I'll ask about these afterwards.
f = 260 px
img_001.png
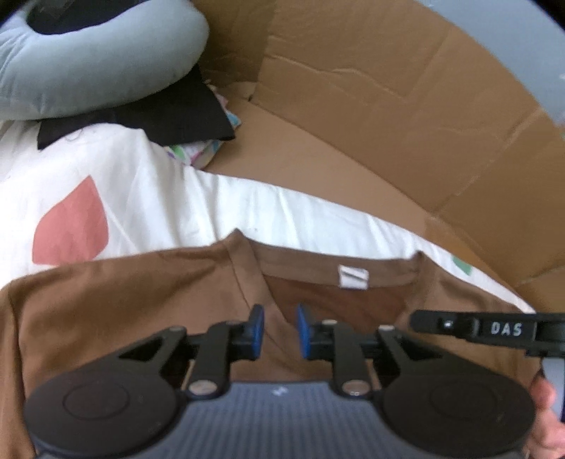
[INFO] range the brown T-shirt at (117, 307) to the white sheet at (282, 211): 0.148 m
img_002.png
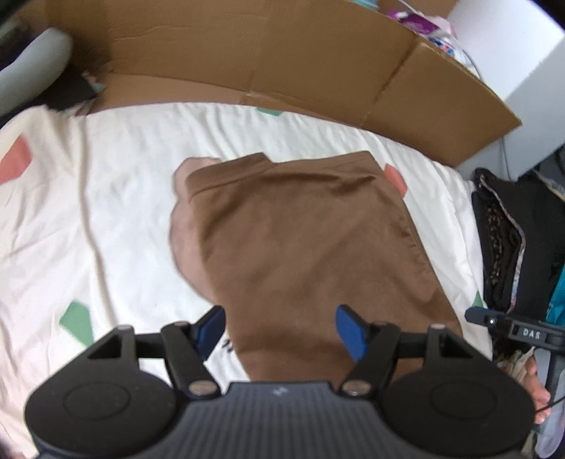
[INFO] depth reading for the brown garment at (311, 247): 0.283 m
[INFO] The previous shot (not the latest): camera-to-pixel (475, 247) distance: 0.330 m
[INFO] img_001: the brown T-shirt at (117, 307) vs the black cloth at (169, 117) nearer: the brown T-shirt
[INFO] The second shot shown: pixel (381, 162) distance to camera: 0.374 m
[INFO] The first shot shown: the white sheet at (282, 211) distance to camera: 0.222 m
